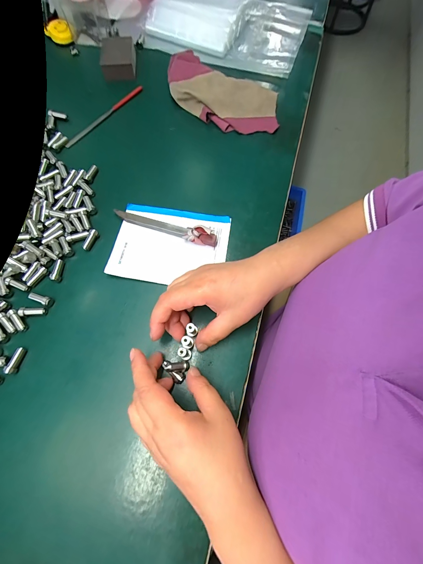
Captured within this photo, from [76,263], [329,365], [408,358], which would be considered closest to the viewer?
[408,358]

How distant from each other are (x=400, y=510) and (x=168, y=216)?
1.081ft

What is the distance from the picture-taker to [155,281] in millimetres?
304

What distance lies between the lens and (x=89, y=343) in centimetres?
28.7

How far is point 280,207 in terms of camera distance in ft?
1.12

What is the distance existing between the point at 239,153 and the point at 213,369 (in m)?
0.30

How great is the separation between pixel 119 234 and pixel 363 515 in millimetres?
336

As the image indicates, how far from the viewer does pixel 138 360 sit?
0.23 meters

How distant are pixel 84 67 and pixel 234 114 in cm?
29.4

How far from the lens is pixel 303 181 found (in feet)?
5.31

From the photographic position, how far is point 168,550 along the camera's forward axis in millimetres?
222

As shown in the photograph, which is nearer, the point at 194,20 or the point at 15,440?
the point at 15,440

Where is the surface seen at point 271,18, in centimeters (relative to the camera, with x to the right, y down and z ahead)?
(10.9, -48.0, 46.6)

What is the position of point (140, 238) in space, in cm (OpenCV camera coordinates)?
(-9.0, -5.5, 32.5)

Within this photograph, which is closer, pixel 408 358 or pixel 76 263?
pixel 408 358

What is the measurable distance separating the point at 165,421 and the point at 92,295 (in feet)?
0.56

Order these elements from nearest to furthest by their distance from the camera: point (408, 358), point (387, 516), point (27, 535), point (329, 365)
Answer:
point (387, 516), point (408, 358), point (329, 365), point (27, 535)

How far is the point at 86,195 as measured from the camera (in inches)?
13.44

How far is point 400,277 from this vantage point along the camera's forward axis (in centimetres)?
18.5

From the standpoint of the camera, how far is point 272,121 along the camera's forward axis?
0.39m

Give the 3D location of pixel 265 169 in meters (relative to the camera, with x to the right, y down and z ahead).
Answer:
(0.076, -0.160, 0.362)

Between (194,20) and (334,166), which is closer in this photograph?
(194,20)

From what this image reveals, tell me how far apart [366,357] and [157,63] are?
0.56 meters
